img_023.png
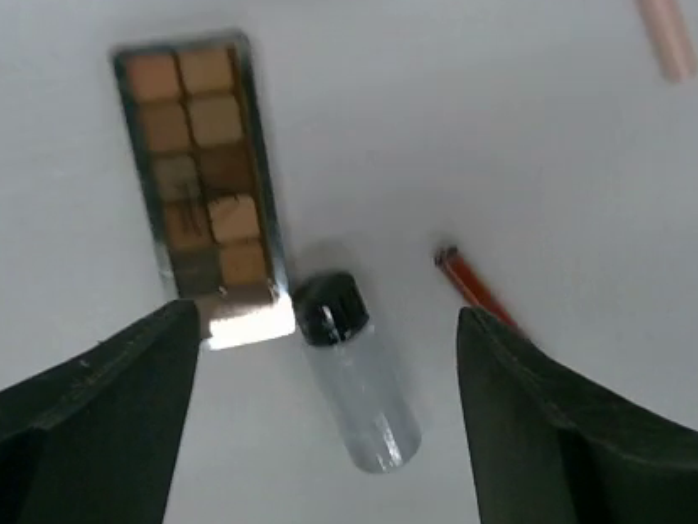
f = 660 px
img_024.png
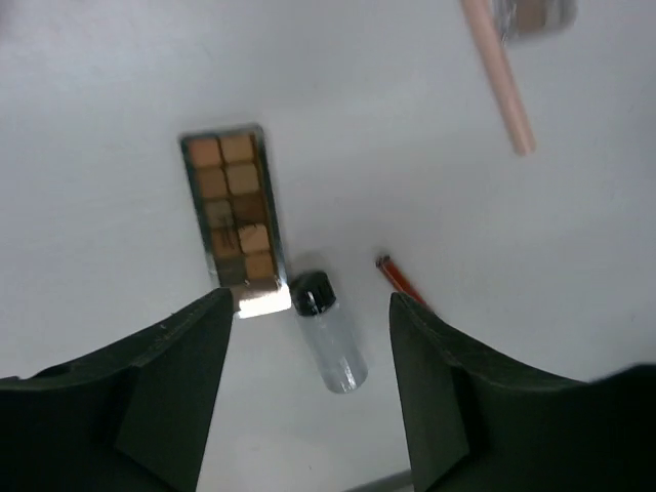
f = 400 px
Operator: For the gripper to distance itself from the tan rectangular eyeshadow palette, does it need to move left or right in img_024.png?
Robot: right
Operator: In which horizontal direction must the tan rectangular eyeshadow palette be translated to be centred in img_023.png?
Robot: right
